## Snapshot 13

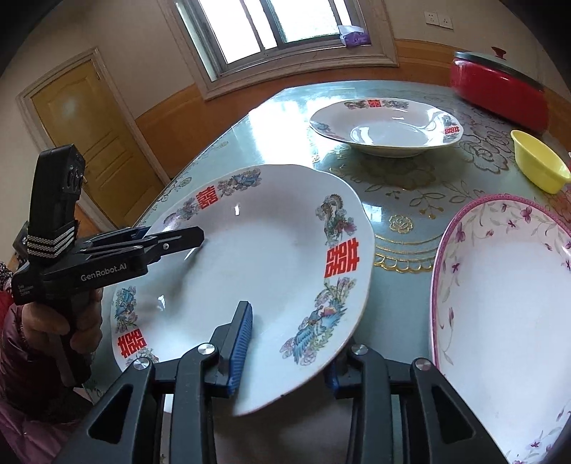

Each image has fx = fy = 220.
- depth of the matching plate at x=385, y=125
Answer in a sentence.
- Its depth is about 0.259 m.
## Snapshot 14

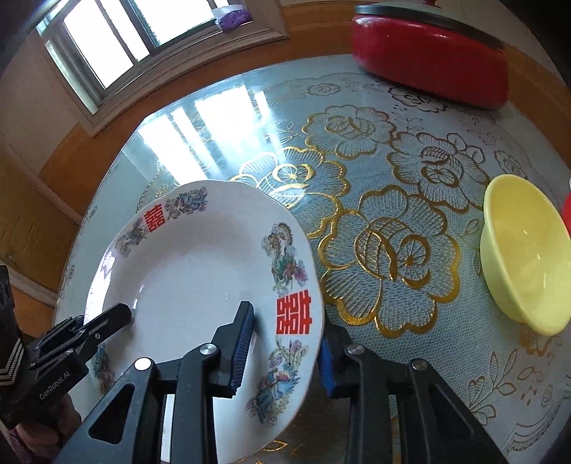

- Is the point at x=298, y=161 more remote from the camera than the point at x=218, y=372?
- yep
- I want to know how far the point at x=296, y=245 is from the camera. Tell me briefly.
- Roughly 0.113 m from the viewpoint.
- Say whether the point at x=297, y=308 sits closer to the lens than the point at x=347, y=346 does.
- nope
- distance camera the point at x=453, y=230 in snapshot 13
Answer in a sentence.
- The point at x=453, y=230 in snapshot 13 sits about 0.110 m away.
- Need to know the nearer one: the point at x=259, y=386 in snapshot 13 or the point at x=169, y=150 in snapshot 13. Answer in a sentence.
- The point at x=259, y=386 in snapshot 13 sits closer.
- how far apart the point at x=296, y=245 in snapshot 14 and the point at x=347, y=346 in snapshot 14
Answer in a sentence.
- That's roughly 0.056 m.
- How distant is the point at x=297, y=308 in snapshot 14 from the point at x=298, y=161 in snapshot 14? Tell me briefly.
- Straight line: 0.155 m.
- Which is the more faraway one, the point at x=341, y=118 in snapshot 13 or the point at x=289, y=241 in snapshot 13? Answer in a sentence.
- The point at x=341, y=118 in snapshot 13 sits farther back.
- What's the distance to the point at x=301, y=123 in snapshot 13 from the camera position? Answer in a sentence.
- It's 0.361 m away.
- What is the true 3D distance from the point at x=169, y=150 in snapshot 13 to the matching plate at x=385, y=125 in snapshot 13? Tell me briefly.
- Straight line: 2.303 m.
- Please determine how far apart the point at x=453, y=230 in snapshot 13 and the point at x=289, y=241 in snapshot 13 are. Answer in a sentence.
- That's roughly 0.116 m.
